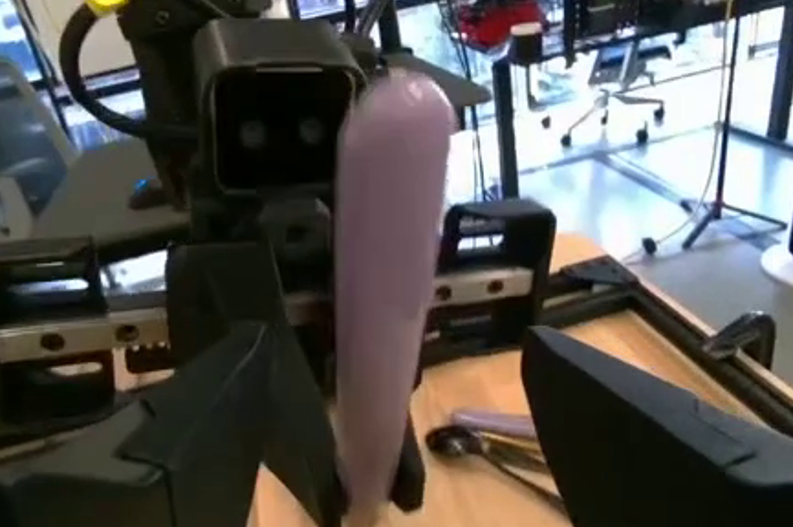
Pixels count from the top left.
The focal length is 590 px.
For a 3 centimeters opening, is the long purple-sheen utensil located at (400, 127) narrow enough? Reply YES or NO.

YES

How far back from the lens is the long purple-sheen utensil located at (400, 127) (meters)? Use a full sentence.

Seen from the camera, the long purple-sheen utensil located at (400, 127) lies at a depth of 0.076 meters.

